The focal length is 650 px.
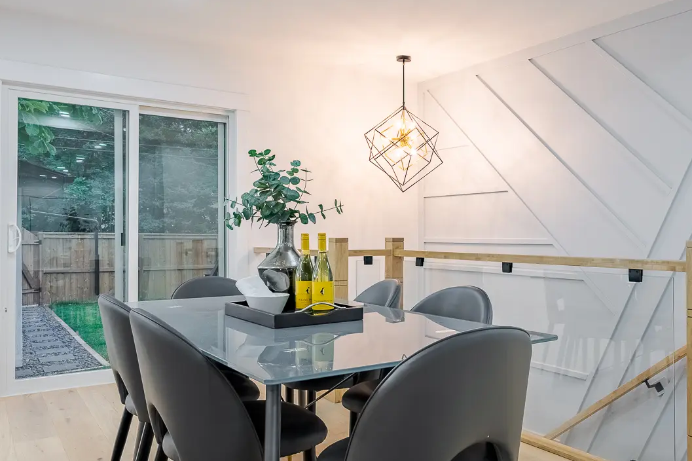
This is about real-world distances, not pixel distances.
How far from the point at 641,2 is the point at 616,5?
142mm

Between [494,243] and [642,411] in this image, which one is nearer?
[642,411]

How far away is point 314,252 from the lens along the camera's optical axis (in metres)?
2.39

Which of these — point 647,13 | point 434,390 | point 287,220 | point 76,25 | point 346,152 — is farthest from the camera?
point 346,152

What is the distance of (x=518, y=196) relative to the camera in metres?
4.77

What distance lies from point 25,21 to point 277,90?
1.63 metres

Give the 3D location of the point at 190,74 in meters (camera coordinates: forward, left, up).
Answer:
(4.89, 1.04, 1.07)

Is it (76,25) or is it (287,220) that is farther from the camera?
(76,25)

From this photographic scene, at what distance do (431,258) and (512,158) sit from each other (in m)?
1.64

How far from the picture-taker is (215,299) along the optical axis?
3.02 metres

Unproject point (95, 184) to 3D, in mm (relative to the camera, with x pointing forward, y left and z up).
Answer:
(4694, 1625, 282)

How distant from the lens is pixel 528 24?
4.24 meters

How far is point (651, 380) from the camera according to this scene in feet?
8.02

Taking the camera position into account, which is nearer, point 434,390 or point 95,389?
point 434,390

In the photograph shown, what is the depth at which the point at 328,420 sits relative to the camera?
138 inches

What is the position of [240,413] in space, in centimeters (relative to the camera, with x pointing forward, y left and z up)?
(160, 25, -44)

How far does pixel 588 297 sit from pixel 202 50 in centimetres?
343

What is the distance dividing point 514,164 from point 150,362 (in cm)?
370

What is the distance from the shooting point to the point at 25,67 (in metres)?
4.38

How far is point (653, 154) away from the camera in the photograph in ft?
12.4

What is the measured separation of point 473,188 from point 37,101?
9.99 feet

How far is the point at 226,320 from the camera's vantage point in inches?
91.2

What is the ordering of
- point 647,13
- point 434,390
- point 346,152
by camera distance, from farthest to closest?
point 346,152
point 647,13
point 434,390
